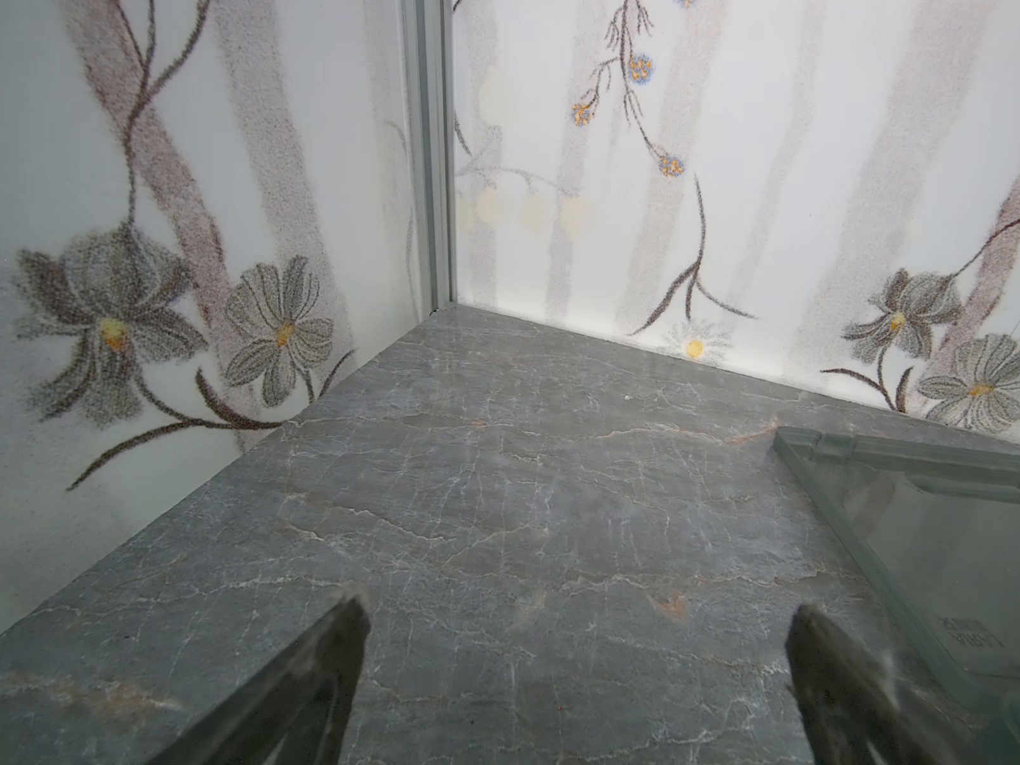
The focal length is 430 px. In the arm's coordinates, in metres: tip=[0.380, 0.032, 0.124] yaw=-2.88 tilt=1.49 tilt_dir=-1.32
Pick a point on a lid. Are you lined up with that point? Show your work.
Lid: at (1012, 553)
Going straight down, the gripper lands: below the image
Offset right in the image ≈ 0.315 m
Offset up in the image ≈ 0.129 m
Image right, in the arm's axes = (cos(yaw), sin(yaw)) = (cos(-2.88), sin(-2.88)) = (-0.966, -0.259)
Image up, in the arm's axes = (-sin(yaw), cos(yaw)) = (0.259, -0.966)
Move = offset right × image right + offset up × image up = 0.315 × (-0.966, -0.259) + 0.129 × (0.259, -0.966) = (-0.271, -0.206) m
New position = tip + move = (0.380, 0.032) + (-0.271, -0.206) = (0.109, -0.174) m
Distance to move = √((-0.271)² + (-0.206)²) = 0.340 m
Lined up (within 0.02 m)? 0.340 ≥ 0.02, so no
